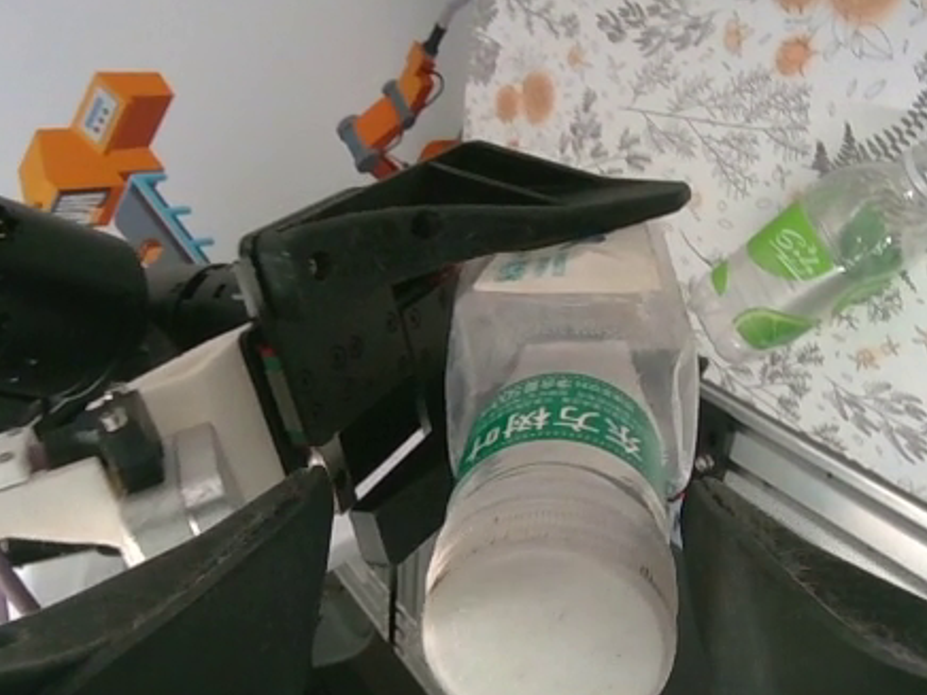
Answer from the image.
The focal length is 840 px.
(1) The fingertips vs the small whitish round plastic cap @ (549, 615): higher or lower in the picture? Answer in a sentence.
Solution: The fingertips are higher in the picture.
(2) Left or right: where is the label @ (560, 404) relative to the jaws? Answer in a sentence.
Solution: To center on the label @ (560, 404), the arm must translate right.
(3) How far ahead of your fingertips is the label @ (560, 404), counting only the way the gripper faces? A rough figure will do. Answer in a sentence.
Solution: The fingertips would draw level with the label @ (560, 404) after a forward move of 15 mm.
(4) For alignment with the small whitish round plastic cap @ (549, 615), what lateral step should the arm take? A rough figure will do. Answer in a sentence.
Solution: The horizontal offset in the image from the tool tip to the small whitish round plastic cap @ (549, 615) is 7 mm to the right.
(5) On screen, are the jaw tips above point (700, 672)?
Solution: Yes.
